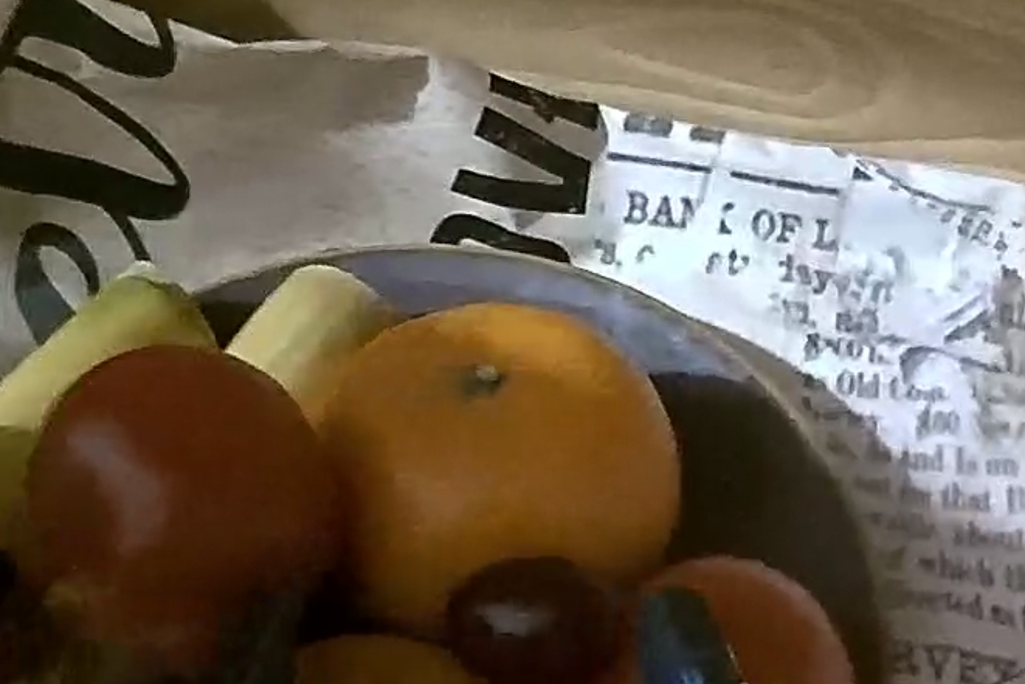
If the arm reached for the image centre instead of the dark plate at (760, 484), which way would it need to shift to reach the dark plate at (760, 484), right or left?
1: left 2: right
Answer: 2
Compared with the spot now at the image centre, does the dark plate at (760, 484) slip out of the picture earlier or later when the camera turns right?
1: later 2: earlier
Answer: 1
